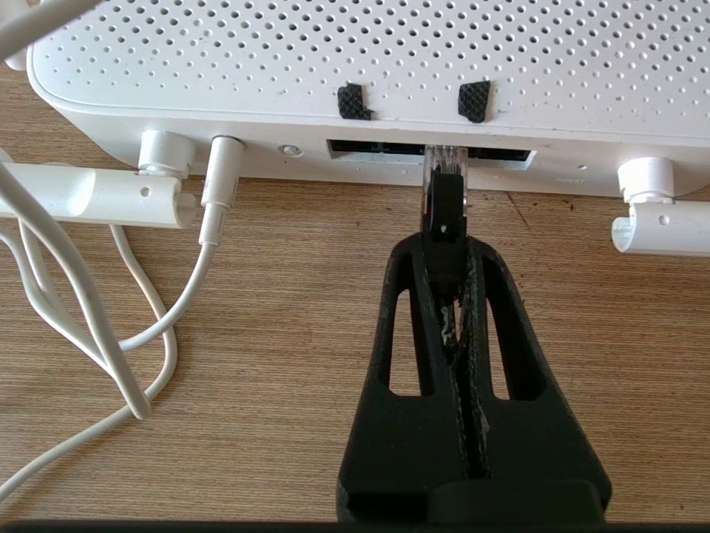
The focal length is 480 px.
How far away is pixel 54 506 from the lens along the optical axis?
0.150 metres

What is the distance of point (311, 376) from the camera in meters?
0.153

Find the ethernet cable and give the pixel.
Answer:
(443, 210)

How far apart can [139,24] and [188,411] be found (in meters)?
0.116

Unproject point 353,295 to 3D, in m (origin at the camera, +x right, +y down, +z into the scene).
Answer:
(0.000, 0.010, 0.159)

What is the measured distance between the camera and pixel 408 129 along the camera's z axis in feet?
0.431

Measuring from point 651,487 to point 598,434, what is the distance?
2.1 centimetres

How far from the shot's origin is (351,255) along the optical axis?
16.2cm

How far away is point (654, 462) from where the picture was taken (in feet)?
0.444

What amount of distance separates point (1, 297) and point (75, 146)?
58mm

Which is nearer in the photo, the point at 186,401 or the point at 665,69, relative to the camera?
the point at 665,69

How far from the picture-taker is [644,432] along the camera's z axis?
13.8 cm

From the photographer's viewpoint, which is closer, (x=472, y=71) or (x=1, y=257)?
(x=472, y=71)

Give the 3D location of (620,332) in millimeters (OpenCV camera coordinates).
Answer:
(86, 22, 147)

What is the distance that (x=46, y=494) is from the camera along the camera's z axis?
5.95 inches

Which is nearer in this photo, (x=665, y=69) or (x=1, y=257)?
(x=665, y=69)

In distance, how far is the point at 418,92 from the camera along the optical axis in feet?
0.435

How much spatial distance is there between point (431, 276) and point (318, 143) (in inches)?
2.16

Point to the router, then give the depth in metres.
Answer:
(408,67), 0.134 metres
